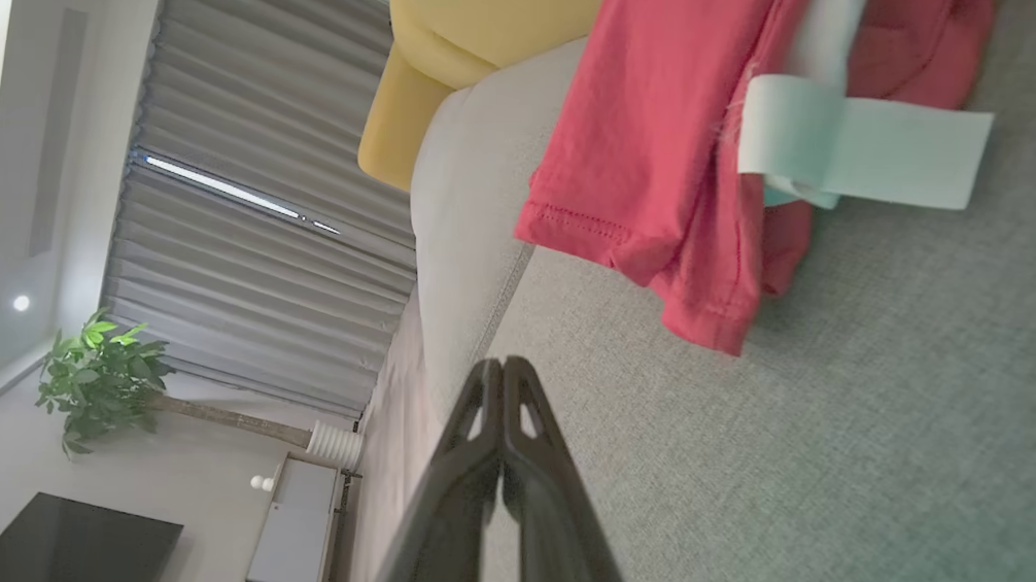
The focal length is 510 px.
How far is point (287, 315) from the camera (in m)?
3.837
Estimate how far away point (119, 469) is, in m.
2.884
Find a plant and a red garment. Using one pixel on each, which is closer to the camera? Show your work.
Plant: at (105, 371), depth ≈ 293.2 cm
Red garment: at (645, 206), depth ≈ 18.7 cm
Compare the depths: 18.7 < 293.2
Answer: red garment
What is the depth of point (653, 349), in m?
0.211
